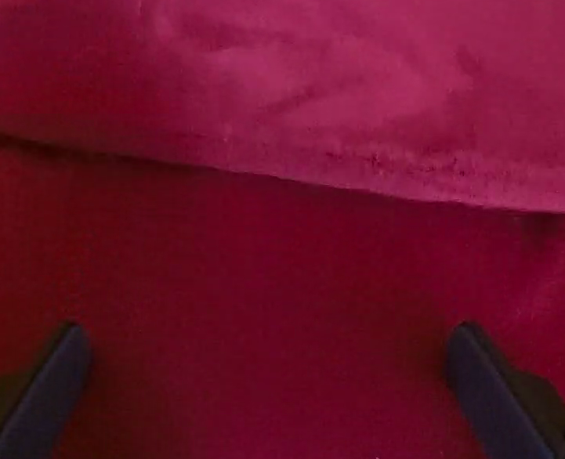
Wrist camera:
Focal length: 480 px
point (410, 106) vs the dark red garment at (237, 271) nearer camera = dark red garment at (237, 271)
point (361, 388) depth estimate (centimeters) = 11.2
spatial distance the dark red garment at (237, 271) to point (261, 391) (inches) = 1.4
